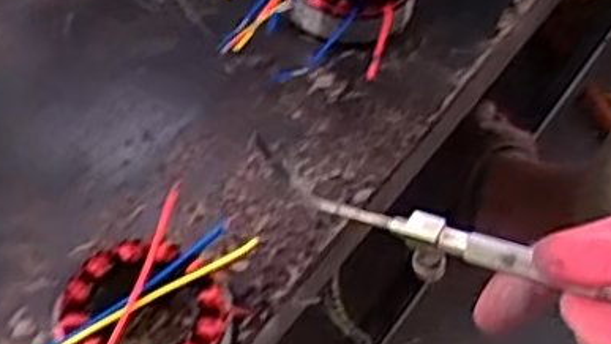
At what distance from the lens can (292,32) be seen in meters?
0.630

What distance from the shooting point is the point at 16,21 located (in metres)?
0.626

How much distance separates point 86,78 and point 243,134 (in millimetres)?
120

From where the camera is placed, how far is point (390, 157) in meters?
0.576

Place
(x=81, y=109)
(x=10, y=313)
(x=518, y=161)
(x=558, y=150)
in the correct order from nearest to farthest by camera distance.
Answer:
(x=10, y=313) → (x=81, y=109) → (x=518, y=161) → (x=558, y=150)

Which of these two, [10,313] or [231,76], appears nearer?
[10,313]

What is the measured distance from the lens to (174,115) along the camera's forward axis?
22.92 inches

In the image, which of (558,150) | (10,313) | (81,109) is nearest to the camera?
(10,313)

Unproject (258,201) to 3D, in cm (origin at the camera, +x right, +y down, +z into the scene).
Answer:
(-2.9, 1.7, 53.7)

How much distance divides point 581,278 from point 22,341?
0.280 metres

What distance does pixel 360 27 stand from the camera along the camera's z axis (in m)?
0.620

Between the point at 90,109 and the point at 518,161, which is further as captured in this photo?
the point at 518,161

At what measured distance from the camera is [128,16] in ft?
2.117

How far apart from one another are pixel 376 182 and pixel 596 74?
2.741ft

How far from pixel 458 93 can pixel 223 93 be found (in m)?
0.159

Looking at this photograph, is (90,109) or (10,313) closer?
(10,313)

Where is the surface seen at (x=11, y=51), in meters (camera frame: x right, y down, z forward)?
(-0.204, -0.084, 0.602)

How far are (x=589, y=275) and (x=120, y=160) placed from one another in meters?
0.302

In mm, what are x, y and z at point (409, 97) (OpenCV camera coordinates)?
(69, -51, 611)

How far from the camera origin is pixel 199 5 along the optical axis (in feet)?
2.141

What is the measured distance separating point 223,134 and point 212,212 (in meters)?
0.066

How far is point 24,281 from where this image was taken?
1.609 ft

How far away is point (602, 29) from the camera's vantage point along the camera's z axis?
4.786 feet
